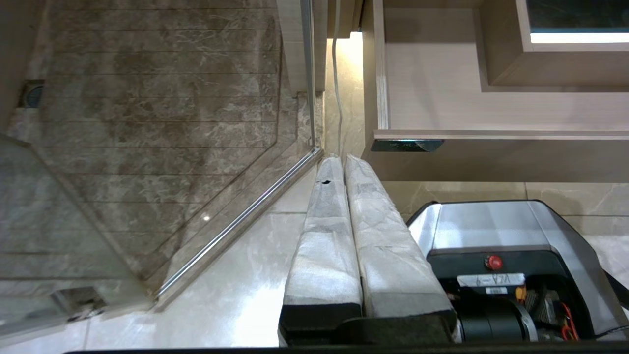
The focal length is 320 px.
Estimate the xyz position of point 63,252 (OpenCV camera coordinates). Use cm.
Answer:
(-65.7, 18.7, 85.5)

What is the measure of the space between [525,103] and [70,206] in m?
1.16

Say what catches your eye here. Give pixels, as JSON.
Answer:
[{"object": "glass shower rail", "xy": [239, 220]}]

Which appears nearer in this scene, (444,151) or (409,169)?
(444,151)

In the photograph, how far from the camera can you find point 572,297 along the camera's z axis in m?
0.60

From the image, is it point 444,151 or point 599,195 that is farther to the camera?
point 599,195

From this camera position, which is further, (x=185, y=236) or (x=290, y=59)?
(x=185, y=236)

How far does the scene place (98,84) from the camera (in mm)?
980

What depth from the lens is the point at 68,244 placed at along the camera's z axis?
86.0 centimetres

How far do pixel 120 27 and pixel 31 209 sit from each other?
24.09 inches

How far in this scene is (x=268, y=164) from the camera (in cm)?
89.9

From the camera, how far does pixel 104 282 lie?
81.1 centimetres

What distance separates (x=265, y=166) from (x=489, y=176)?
553 mm

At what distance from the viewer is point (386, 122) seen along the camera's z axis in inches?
21.06

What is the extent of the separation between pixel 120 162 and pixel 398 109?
765mm

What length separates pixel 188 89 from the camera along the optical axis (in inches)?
38.02

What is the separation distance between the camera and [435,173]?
1.933ft

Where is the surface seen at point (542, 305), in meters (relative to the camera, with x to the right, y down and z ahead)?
(0.465, 0.247, 0.634)
